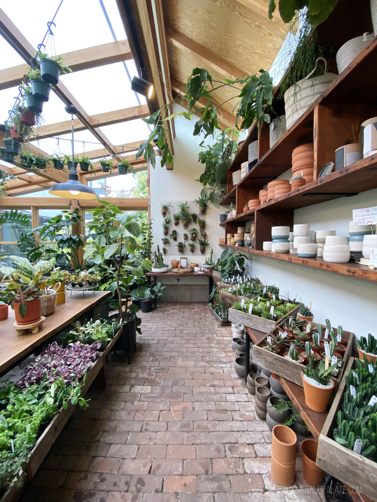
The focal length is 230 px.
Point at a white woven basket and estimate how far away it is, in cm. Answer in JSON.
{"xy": [277, 129], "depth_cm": 147.0}
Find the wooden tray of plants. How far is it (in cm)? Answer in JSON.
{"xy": [283, 346], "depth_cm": 123.8}
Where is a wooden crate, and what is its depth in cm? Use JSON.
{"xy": [295, 367], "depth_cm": 108.0}
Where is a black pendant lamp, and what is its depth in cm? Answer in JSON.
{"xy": [73, 177], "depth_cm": 254.4}
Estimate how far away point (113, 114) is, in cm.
338.5
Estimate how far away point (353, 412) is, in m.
0.822
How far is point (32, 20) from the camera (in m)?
1.896
